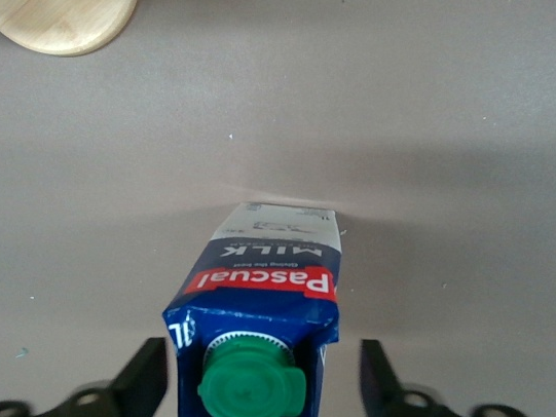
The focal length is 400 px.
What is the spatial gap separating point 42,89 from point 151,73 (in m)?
0.087

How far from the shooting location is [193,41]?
0.296 metres

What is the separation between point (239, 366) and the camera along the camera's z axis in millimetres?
128

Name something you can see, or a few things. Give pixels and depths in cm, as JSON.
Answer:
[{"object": "green cap", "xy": [249, 386], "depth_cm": 12.9}]

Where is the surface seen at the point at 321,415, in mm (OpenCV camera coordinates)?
(39, 189, 356)

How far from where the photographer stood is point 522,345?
32.8 centimetres

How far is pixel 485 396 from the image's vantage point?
0.341 meters

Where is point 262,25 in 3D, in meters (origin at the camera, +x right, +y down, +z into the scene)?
(-0.011, -0.132, 0.290)

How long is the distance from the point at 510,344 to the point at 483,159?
161mm

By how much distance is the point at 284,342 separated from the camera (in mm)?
136

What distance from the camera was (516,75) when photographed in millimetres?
285

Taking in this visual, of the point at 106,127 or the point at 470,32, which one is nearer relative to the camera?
the point at 470,32

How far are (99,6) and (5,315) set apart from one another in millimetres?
274

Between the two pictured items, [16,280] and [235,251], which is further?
[16,280]

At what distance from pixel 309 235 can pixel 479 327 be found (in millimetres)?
202

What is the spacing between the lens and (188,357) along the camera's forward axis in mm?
137

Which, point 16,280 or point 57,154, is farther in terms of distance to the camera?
point 16,280

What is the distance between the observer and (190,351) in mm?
137
